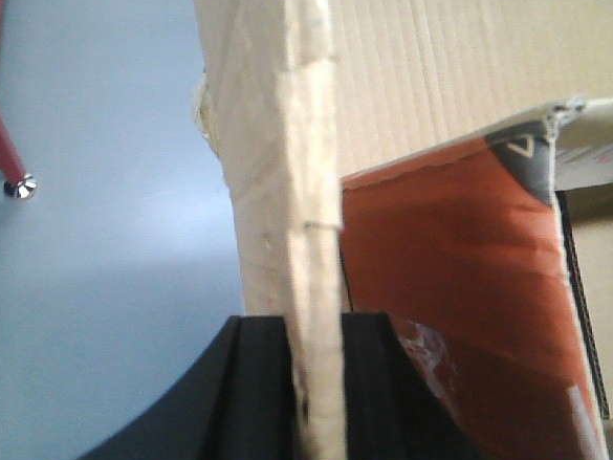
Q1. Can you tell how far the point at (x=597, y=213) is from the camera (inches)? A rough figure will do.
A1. 12 in

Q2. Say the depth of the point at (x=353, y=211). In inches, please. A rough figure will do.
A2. 10 in

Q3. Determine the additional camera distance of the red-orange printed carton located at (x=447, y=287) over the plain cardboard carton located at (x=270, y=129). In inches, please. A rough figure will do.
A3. 3 in

